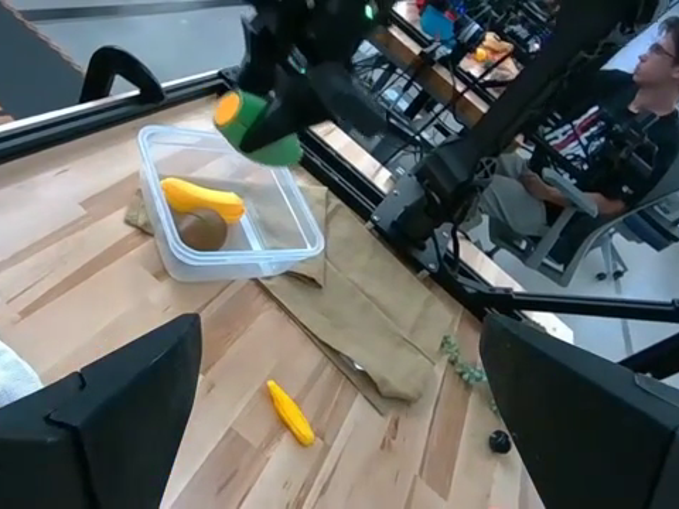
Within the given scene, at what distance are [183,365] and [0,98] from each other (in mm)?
1926

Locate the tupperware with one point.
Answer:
(229,226)

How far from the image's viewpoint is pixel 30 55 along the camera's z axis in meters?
1.73

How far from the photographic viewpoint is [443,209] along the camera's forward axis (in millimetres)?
662

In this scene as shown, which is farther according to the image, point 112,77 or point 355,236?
point 355,236

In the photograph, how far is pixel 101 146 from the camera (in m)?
0.49

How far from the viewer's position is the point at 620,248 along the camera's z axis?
3.84 meters

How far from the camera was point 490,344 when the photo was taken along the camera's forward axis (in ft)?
0.35

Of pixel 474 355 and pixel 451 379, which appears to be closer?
pixel 451 379

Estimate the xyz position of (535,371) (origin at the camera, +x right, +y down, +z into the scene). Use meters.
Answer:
(0.037, 0.022, 0.088)

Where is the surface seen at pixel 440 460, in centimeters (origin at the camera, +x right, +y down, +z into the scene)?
(10.7, 21.9, 49.1)

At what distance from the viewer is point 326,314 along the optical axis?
527mm

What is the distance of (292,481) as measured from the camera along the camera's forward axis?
1.255 ft

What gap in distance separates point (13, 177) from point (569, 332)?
2.726 feet

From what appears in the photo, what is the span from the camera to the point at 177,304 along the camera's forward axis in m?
0.42

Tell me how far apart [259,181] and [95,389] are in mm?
547

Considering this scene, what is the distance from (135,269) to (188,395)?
366 mm

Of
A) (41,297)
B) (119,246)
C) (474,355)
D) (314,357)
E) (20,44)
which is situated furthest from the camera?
(20,44)
